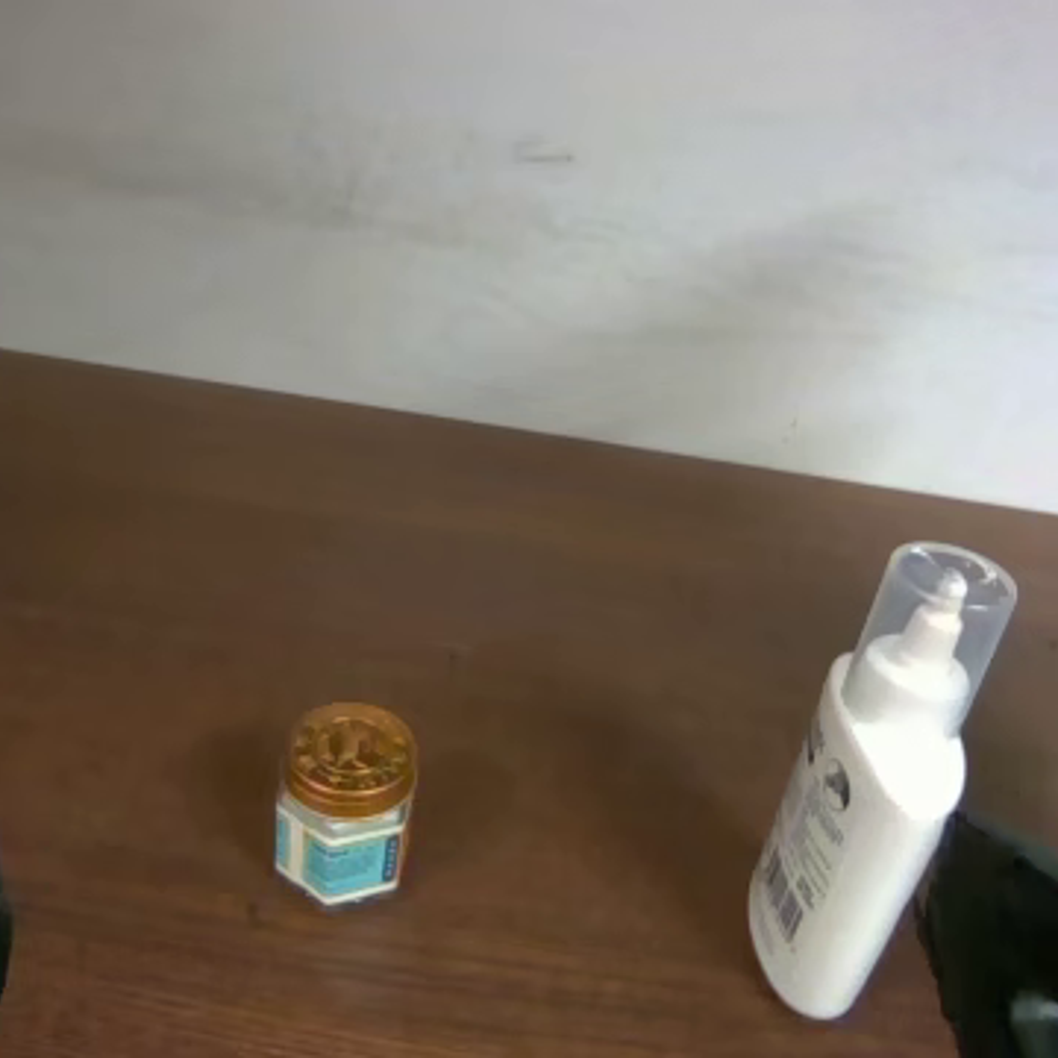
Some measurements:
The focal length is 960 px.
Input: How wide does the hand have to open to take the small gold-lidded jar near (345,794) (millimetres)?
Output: 38 millimetres.
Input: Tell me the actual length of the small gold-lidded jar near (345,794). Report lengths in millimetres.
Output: 60 millimetres.
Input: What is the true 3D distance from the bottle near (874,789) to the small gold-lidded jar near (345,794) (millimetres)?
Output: 139 millimetres.
